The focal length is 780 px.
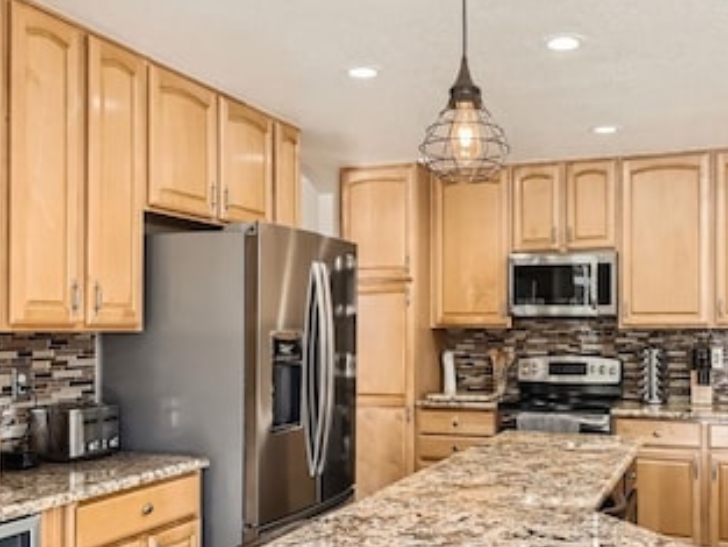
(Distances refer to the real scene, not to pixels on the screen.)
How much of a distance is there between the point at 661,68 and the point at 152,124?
6.41ft

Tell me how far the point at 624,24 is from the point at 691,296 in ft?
7.34

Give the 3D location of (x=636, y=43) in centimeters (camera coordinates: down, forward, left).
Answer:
(-81, 271, -96)

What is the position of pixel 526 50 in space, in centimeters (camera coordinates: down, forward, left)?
(-80, 282, -60)

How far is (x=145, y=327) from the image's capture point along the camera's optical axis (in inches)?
123

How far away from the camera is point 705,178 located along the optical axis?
14.1 feet

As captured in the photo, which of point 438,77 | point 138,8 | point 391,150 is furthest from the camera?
point 391,150

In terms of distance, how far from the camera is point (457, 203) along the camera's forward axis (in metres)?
4.94

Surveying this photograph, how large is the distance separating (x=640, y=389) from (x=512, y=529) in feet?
10.4

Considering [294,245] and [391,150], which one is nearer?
[294,245]

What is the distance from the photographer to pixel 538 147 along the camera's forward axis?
14.3 ft

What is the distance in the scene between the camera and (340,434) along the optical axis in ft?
11.6

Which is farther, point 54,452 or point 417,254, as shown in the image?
point 417,254

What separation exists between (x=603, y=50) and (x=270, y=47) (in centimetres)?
119

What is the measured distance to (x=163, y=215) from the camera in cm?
325

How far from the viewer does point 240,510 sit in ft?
9.48

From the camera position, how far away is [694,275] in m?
4.29

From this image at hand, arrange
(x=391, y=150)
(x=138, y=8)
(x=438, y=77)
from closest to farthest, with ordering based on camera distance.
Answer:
(x=138, y=8)
(x=438, y=77)
(x=391, y=150)

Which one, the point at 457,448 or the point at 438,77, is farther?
the point at 457,448

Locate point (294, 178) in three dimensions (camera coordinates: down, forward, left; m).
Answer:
(-0.47, 3.98, 0.33)

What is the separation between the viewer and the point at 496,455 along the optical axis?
2697 millimetres

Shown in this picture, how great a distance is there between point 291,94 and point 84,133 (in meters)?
0.96

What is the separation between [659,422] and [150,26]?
3.16 m
